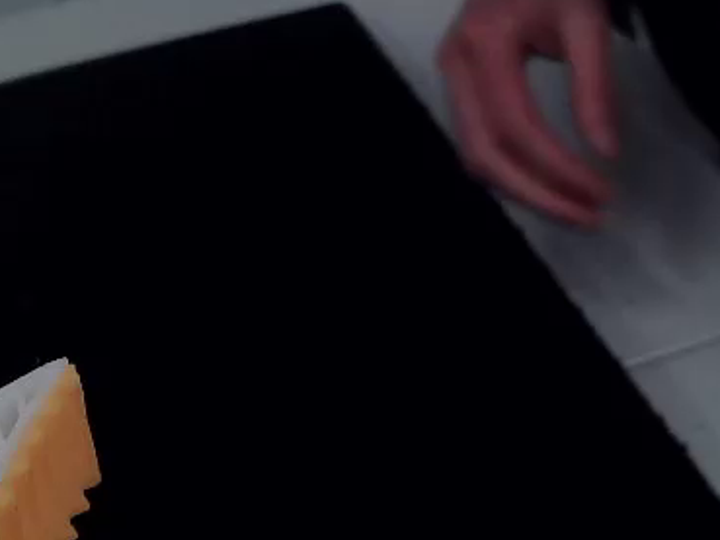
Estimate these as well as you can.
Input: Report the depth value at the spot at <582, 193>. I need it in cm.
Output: 45.2 centimetres
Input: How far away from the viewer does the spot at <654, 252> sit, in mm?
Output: 536 millimetres
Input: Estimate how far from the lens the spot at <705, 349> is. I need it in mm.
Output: 462 millimetres
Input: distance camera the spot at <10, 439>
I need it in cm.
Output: 11.3 centimetres
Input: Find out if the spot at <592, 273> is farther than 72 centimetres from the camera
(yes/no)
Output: no
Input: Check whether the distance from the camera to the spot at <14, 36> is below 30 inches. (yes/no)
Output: no
